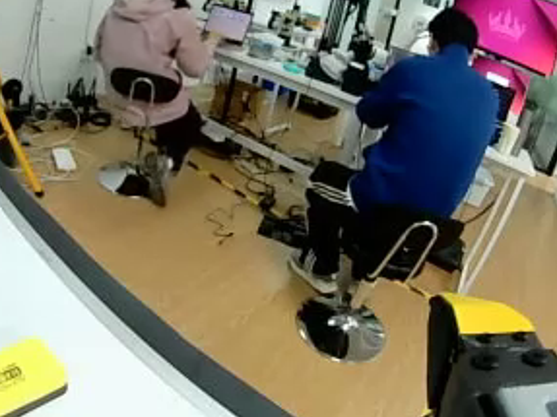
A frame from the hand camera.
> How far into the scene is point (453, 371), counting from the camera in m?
0.08m
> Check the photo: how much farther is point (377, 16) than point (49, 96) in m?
2.74m
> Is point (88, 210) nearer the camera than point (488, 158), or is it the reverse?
Point (488, 158)
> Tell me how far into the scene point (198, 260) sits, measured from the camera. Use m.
1.73m
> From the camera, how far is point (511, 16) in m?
1.61m
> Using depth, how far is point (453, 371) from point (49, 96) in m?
3.07m
